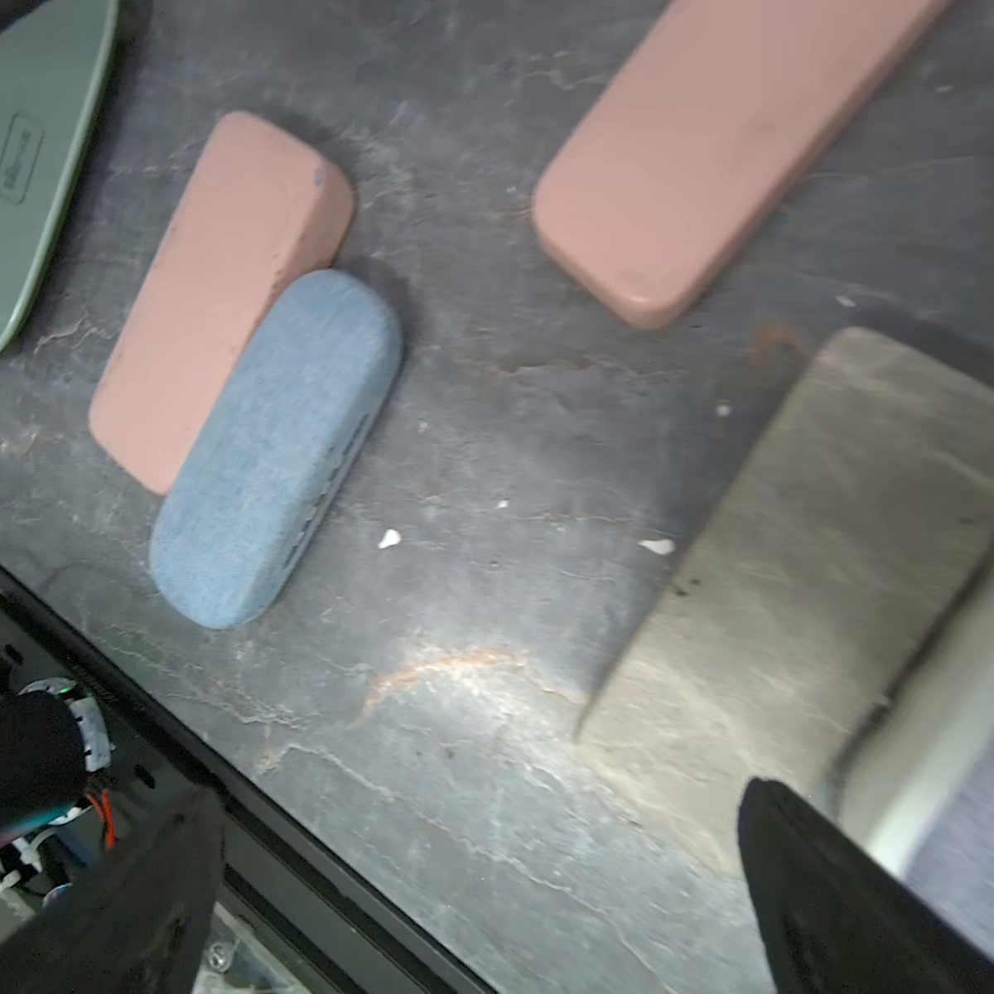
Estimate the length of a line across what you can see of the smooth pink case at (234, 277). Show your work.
Real span ≈ 16.1 cm
Edges: (140, 481), (298, 140)
Span in the image = sqrt((298 - 140)^2 + (481 - 140)^2) = 376 px
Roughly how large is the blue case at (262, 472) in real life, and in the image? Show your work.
Real span ≈ 15.7 cm
Edges: (185, 615), (364, 284)
Span in the image = sqrt((364 - 185)^2 + (615 - 284)^2) = 376 px
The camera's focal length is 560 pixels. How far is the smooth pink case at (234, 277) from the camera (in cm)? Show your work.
Distance = focal length * real span / span in the image = 560 * 16.1 / 376 = 24.0 cm
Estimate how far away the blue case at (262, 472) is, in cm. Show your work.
Distance = focal length * real span / span in the image = 560 * 15.7 / 376 = 23.4 cm
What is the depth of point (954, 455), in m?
0.159
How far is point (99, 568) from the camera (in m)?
0.310
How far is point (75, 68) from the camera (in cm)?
28.2
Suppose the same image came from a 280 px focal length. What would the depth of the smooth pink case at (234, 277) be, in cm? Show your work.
Distance = focal length * real span / span in the image = 280 * 16.1 / 376 = 12.0 cm
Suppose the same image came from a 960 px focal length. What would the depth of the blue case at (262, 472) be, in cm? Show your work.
Distance = focal length * real span / span in the image = 960 * 15.7 / 376 = 40.1 cm
